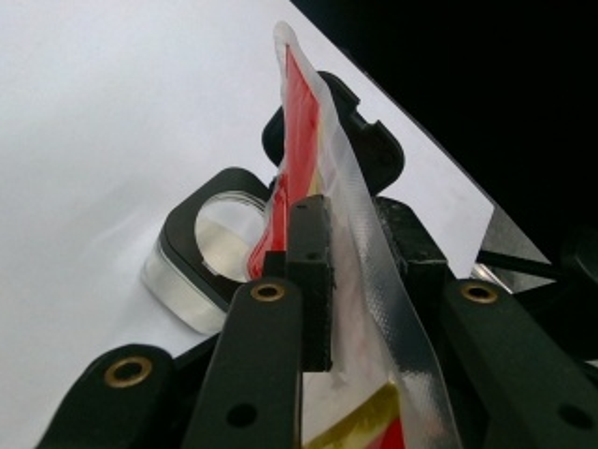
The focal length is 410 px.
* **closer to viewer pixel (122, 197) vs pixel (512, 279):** Pixel (122, 197)
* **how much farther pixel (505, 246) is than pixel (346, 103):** 135 cm
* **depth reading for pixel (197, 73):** 37 cm
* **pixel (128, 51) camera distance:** 34 cm
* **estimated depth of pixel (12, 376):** 23 cm
